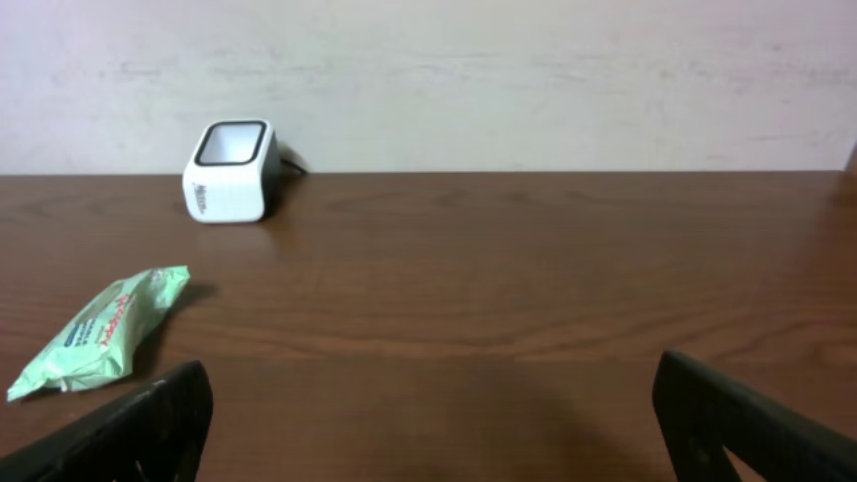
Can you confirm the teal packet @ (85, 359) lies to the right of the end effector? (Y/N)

N

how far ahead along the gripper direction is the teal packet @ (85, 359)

Approx. 153 mm

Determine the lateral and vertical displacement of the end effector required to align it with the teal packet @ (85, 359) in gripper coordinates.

Left 226 mm; down 120 mm

